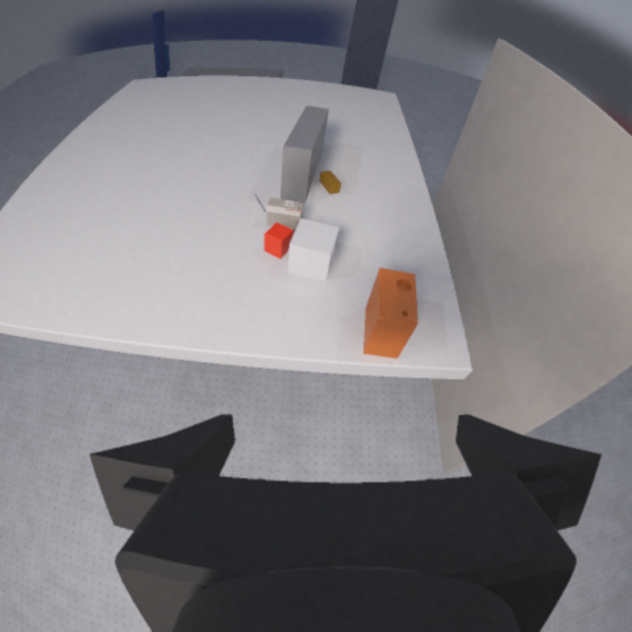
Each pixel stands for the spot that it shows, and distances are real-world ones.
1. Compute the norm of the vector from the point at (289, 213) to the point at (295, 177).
7 centimetres
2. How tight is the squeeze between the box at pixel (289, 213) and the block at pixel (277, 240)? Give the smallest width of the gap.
3 centimetres
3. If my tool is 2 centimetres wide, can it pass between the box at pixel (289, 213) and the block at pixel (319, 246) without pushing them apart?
yes
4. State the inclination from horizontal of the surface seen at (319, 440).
0 degrees
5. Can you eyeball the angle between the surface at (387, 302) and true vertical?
90 degrees
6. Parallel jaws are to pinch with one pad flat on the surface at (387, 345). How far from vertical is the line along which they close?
90 degrees
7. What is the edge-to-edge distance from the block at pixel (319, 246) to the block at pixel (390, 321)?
6 centimetres
